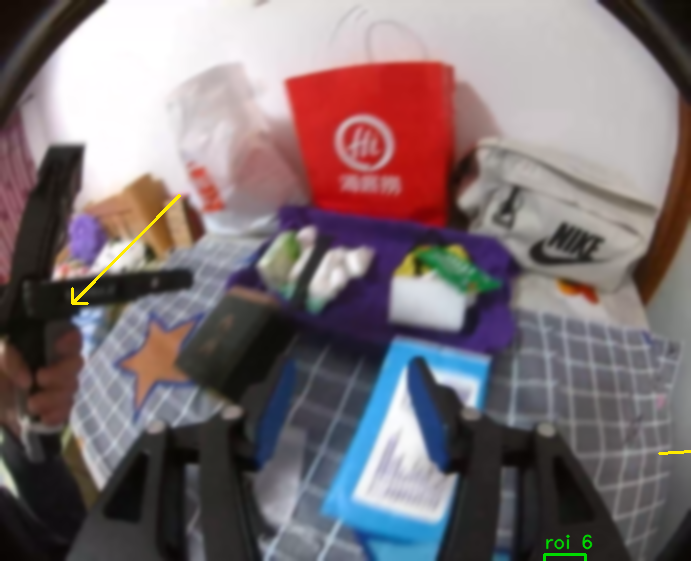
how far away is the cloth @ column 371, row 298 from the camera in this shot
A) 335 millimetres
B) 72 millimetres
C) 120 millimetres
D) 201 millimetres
A

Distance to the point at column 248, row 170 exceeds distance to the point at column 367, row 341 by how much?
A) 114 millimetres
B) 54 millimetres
A

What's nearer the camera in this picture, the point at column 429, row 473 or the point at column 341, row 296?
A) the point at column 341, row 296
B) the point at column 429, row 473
B

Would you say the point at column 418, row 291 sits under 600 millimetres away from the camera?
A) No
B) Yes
B

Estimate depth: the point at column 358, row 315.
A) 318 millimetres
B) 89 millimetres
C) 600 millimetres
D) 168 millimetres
A

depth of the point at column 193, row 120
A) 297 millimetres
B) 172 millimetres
A

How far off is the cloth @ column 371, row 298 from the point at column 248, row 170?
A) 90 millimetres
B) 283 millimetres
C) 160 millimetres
B

